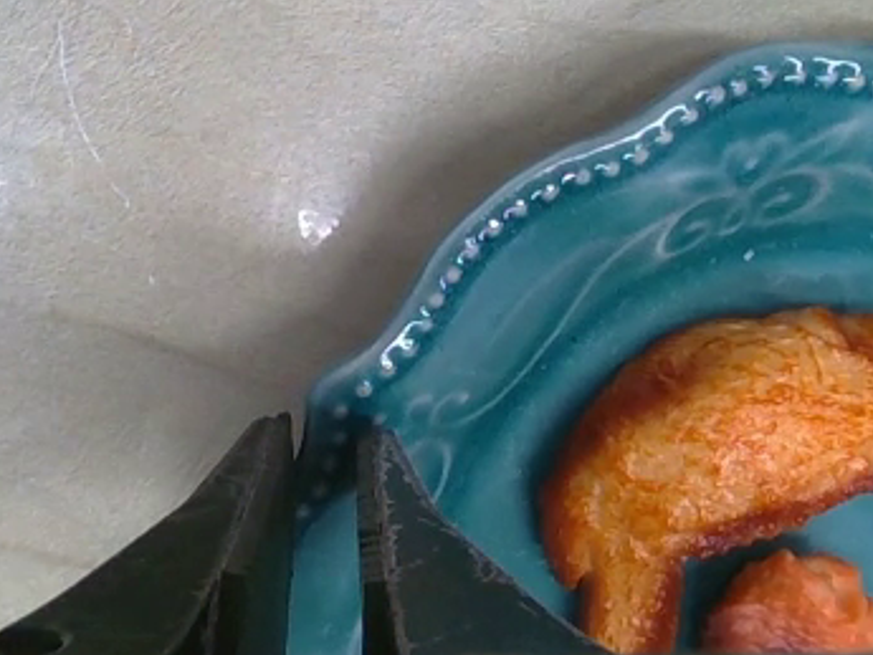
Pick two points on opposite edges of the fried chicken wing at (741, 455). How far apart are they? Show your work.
True size ≈ 3.8 cm
Opposite edges: (658, 341), (793, 527)
Size in pixels = √((793 - 658)² + (527 - 341)²) = 230 px
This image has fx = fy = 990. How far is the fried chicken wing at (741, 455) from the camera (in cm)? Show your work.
Depth = focal length · true size / size in pixels = 990 · 3.8 / 230 = 16.4 cm
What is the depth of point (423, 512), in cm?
10.6
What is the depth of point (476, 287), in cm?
14.3
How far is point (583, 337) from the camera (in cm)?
16.4
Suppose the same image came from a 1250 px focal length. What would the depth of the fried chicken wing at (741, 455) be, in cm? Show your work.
Depth = focal length · true size / size in pixels = 1250 · 3.8 / 230 = 20.7 cm
